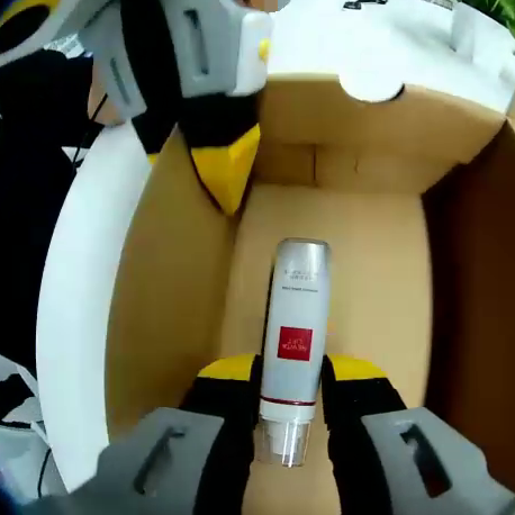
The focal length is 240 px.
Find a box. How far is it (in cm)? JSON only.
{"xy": [468, 219], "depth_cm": 11.4}
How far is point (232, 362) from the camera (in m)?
0.096
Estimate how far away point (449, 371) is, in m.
0.109
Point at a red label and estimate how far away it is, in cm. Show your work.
Position in the image: (295, 340)
Opposite edges: (279, 342), (311, 345)
Size in the image = √((311 - 279)² + (345 - 342)²) = 32 px
Real size ≈ 1.5 cm
Distance = focal length · real size / size in the image = 240 · 1.5 / 32 = 11.2 cm
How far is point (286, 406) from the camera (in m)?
0.096
